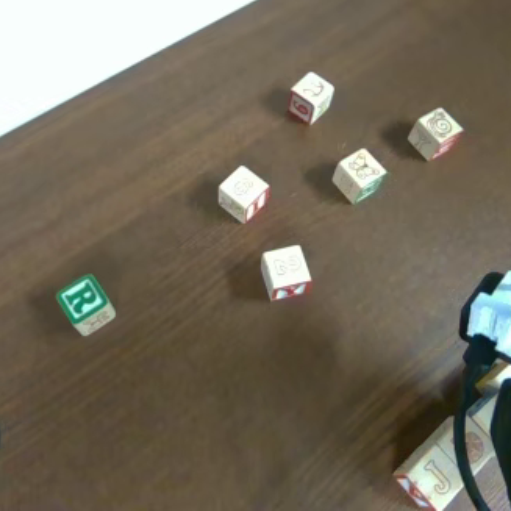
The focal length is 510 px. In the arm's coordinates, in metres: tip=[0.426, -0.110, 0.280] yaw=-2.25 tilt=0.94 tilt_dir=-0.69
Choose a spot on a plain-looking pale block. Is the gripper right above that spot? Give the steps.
Plain-looking pale block: at (244, 191)
Where the gripper would land: (237, 474)
Gap right in the picture ≈ 0.002 m
Gap up in the picture ≈ 0.209 m
Picture right, in the arm's axes = (cos(yaw), sin(yaw)) = (cos(-2.25), sin(-2.25)) = (-0.628, -0.778)
Picture up, in the arm's axes = (-sin(yaw), cos(yaw)) = (0.778, -0.628)
Move = gap right × picture right + gap up × picture up = 0.002 × (-0.628, -0.778) + 0.209 × (0.778, -0.628) = (0.161, -0.133) m
Target = tip + move = (0.426, -0.110) + (0.161, -0.133) = (0.587, -0.243) m
Distance to move = √(0.161² + (-0.133)²) = 0.209 m
Lined up (within 0.02 m)? 0.209 ≥ 0.02, so no
